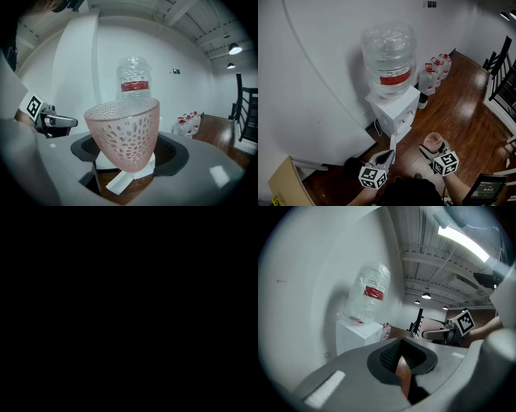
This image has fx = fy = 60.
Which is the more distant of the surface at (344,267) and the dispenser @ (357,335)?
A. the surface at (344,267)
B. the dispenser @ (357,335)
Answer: A
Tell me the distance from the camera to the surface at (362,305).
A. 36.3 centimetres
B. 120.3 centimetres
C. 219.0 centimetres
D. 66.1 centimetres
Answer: A
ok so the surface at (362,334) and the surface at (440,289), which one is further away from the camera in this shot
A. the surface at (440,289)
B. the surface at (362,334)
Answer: A
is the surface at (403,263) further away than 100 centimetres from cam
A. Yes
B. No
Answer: A
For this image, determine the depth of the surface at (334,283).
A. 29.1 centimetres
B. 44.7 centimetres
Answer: B
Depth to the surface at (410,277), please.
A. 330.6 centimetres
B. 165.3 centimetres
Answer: A
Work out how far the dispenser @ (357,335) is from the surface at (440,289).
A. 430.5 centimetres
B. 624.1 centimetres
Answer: A
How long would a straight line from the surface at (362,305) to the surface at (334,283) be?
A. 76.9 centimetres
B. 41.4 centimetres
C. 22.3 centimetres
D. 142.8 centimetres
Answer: B
